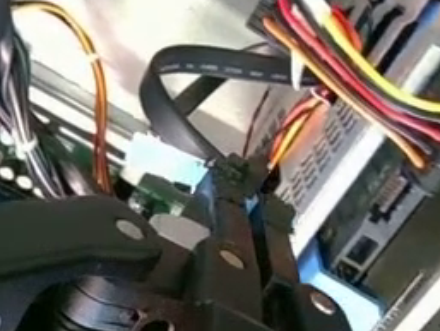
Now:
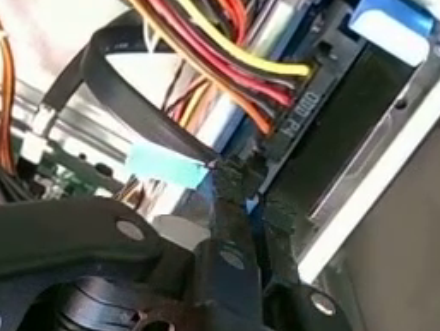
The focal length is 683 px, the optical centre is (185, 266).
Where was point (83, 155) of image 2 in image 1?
[162, 172]
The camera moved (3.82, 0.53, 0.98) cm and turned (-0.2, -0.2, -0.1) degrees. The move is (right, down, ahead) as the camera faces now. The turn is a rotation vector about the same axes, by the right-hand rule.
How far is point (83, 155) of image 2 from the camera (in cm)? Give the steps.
Match in image 1: (162, 172)
Lens distortion: small
Without the rotation = (162, 172) rotated by (0.2, 0.2, 0.1) degrees = (165, 170)
Shift in x = 165 - 83 = 82 px
Pixels from centre = 165 - 185 = -20 px
Depth = (focal length · move right - pixels from centre · move ahead) / shift = (683 · 3.82 - (-20) · 0.98) / 82 = (2609.06 - (-19.6)) / 82 = 2628.66 / 82 = 32.1 cm
